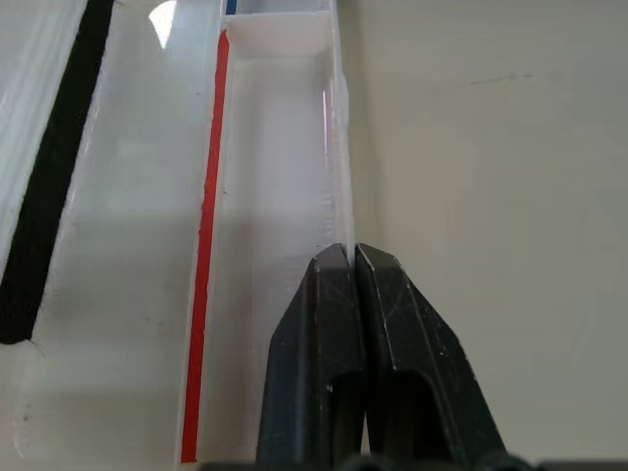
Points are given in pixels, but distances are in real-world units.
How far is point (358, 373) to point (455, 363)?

1.6 cm.

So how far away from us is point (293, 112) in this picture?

12.6 cm.

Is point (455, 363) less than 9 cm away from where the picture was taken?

Yes.

